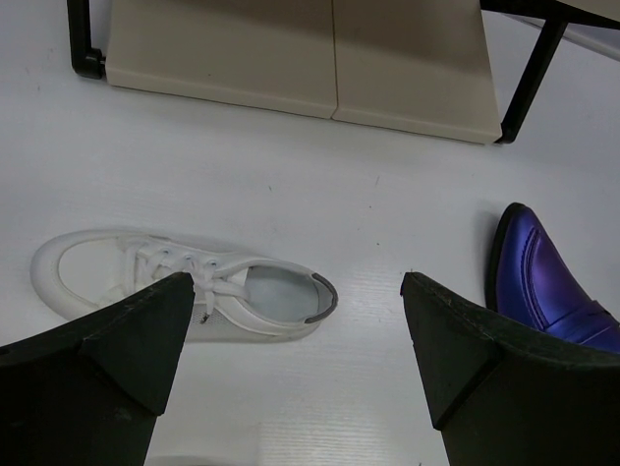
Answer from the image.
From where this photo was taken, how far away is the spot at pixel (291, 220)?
The spot at pixel (291, 220) sits about 15.8 inches away.

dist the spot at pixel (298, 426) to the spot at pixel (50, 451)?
Just about 12.4 inches.

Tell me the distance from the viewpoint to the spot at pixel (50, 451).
Roughly 2.8 inches.

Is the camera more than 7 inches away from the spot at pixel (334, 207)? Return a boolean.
true

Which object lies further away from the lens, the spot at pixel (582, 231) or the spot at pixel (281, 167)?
The spot at pixel (582, 231).

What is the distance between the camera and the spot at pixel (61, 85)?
Around 14.2 inches.

